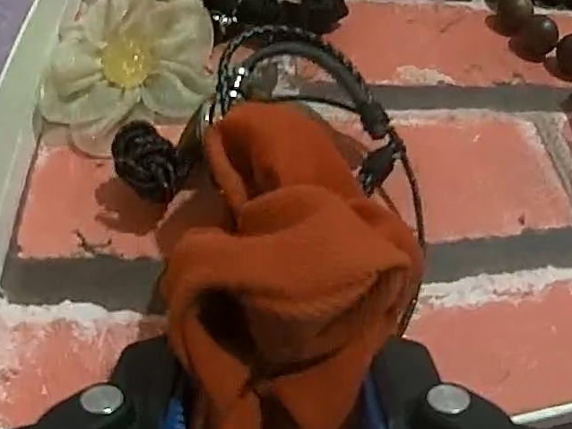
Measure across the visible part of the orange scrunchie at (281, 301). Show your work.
Physical span ≈ 4.2 cm
Edges: (169, 255), (395, 328)
Span in pixels = √((395 - 169)² + (328 - 255)²) = 237 px
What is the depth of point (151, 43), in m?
0.197
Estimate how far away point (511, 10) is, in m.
0.247
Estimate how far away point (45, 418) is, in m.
0.072
